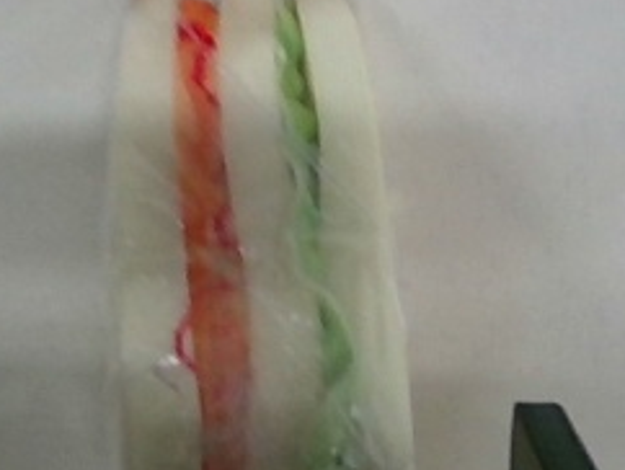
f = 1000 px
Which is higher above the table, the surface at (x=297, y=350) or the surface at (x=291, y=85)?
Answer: the surface at (x=297, y=350)
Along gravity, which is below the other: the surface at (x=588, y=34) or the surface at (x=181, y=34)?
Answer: the surface at (x=588, y=34)
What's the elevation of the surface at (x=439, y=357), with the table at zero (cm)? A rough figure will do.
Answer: 0 cm
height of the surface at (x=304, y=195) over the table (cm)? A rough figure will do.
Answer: 4 cm
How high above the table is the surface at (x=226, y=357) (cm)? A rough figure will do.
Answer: 6 cm
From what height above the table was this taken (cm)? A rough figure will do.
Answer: 21 cm
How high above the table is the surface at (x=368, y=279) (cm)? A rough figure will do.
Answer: 5 cm
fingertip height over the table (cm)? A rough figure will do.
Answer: 6 cm
